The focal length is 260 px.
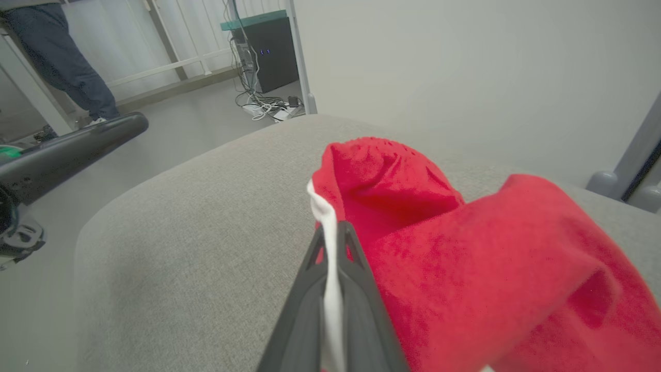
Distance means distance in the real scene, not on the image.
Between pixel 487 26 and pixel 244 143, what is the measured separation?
52.6 centimetres

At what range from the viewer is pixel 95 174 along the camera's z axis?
55.04 inches

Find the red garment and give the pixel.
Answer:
(490, 269)

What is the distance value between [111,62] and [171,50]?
20.22 inches

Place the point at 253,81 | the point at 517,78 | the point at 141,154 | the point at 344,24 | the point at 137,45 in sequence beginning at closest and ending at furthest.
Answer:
the point at 517,78
the point at 344,24
the point at 141,154
the point at 253,81
the point at 137,45

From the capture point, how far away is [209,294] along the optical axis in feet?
0.720

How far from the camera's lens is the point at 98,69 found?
217.9 centimetres

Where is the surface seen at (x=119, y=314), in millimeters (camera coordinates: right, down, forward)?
(-193, 100, 230)

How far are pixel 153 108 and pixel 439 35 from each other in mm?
2671

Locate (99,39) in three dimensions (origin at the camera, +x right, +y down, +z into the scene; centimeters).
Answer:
(-197.5, -144.4, 210.8)

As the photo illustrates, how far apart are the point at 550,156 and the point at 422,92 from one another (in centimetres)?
33.1

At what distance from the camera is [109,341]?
0.212 metres

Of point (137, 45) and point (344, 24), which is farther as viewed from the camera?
point (137, 45)

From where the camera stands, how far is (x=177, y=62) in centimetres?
243.8

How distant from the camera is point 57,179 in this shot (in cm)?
13.9

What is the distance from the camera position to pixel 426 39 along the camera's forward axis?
59.5cm

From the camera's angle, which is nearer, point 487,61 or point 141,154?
point 487,61

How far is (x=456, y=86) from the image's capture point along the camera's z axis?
597 mm
